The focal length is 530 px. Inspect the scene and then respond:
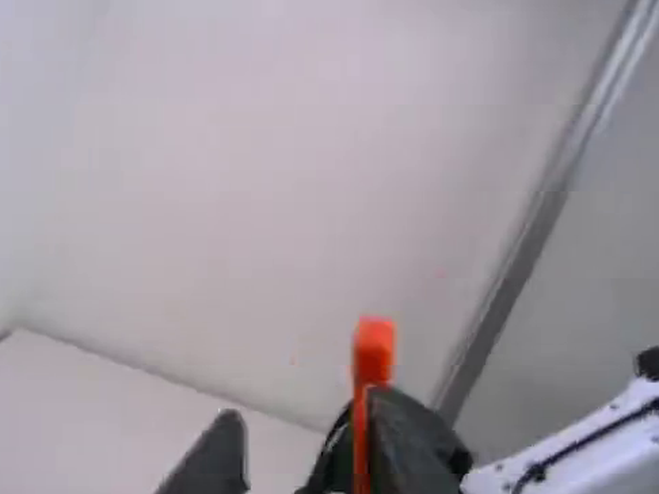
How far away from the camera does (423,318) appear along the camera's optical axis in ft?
3.21

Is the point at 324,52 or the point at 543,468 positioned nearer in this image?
the point at 543,468

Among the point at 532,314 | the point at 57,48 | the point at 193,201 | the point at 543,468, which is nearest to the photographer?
the point at 543,468

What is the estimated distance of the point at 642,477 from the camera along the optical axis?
1.168ft

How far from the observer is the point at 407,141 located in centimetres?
89.7

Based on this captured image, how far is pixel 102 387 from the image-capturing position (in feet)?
2.88

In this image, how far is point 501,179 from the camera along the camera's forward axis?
0.92 meters

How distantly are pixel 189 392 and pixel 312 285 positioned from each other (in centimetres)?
30.4

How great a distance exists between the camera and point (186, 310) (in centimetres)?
95.6

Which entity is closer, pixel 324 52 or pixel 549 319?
pixel 324 52

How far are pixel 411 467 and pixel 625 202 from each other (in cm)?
100.3

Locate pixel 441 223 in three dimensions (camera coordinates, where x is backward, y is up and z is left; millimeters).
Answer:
(-936, 42, -195)

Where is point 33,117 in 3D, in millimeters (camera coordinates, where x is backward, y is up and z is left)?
(-752, 191, 436)

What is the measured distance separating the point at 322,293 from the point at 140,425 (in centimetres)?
37.2

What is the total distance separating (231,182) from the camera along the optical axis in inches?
35.52

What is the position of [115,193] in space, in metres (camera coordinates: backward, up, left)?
(-0.897, 0.093, 0.370)

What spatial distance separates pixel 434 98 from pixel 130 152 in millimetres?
518

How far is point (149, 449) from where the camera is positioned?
0.79 metres

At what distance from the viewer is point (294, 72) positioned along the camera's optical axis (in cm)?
86.0

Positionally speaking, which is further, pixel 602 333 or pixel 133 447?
pixel 602 333

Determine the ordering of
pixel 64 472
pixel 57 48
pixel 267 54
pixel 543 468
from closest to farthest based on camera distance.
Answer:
pixel 543 468 < pixel 64 472 < pixel 57 48 < pixel 267 54

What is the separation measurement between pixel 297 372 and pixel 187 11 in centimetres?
65.4

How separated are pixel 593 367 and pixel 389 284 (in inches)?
16.62
